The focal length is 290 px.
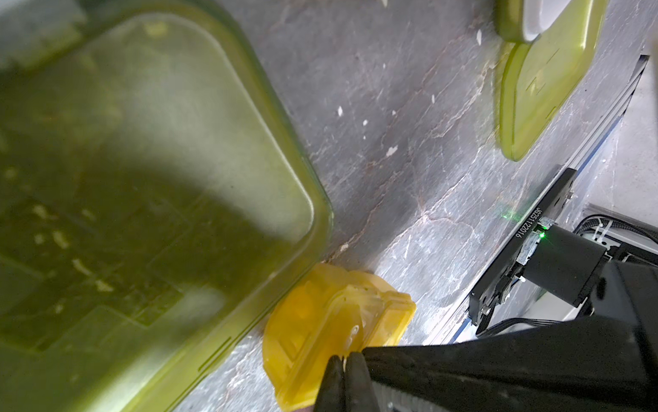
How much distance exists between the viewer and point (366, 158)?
101mm

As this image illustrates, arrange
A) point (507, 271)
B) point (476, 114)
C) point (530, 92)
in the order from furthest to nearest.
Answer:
point (507, 271) > point (530, 92) > point (476, 114)

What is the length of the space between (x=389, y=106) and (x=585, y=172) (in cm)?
44.8

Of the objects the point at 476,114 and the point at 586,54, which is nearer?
the point at 476,114

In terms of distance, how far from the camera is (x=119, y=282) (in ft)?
0.213

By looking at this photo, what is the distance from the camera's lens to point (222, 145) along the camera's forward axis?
0.068 metres

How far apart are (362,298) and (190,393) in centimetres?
6.3

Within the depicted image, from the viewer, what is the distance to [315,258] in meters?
0.101

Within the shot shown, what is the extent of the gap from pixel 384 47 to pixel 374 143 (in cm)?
2.8

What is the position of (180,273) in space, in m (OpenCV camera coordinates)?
(-0.036, 0.016, 0.073)

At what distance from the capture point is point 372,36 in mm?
83

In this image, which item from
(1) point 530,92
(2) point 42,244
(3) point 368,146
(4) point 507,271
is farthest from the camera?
(4) point 507,271

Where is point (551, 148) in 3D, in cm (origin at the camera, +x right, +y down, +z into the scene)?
(20.0, -4.9, 24.6)

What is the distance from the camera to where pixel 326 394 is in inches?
2.94

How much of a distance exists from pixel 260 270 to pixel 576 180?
45.0 centimetres

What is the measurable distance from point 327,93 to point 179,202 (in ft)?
0.152

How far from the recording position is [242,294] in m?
0.088

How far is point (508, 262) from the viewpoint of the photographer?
263 mm

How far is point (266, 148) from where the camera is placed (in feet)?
0.244

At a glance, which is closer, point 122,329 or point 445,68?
point 122,329

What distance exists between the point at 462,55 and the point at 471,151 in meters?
0.053

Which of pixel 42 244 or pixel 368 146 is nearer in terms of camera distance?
pixel 42 244

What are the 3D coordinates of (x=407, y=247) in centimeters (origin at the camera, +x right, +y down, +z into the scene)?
(4.1, 2.0, 14.6)
